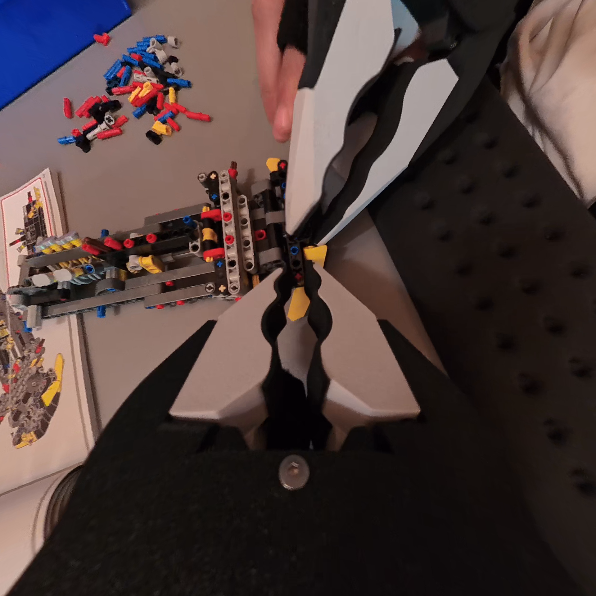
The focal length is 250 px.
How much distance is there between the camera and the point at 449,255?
14.0 cm

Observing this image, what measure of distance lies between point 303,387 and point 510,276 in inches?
5.15

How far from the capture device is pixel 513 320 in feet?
0.418

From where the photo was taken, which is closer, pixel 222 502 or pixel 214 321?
pixel 222 502

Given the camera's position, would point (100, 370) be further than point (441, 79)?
Yes

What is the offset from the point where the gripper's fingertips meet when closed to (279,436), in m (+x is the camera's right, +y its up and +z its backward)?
(-0.011, -0.099, 0.000)

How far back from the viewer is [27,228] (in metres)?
0.225

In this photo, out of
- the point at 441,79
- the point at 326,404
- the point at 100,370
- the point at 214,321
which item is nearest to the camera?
the point at 326,404

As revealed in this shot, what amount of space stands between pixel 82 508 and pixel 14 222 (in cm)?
30.5

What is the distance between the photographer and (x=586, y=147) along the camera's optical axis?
142 mm

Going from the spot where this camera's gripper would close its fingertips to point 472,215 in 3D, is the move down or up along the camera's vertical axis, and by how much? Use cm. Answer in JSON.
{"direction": "up", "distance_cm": 3.3}

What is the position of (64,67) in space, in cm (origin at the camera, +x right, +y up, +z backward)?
(-25.2, 24.8, -26.9)

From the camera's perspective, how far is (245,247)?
15.9 centimetres

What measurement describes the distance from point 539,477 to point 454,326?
0.074 m

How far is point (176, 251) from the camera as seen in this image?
175 millimetres

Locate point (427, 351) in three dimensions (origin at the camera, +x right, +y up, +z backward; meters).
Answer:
(0.078, -0.032, -0.150)

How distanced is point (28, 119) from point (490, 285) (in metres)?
0.443

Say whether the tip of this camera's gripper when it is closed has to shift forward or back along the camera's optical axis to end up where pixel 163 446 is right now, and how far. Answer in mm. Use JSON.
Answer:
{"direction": "back", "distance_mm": 95}

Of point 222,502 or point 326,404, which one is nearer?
point 222,502

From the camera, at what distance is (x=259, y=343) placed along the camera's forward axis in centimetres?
8.5

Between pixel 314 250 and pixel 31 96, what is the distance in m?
0.371

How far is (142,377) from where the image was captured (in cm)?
17.9

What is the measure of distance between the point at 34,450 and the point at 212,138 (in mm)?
271

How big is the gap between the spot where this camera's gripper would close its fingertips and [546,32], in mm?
232

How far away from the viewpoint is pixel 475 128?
15.2 centimetres

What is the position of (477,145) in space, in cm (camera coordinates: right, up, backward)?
(10.7, 9.1, -15.0)

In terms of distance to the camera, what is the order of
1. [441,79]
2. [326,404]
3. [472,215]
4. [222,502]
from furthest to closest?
[472,215], [441,79], [326,404], [222,502]
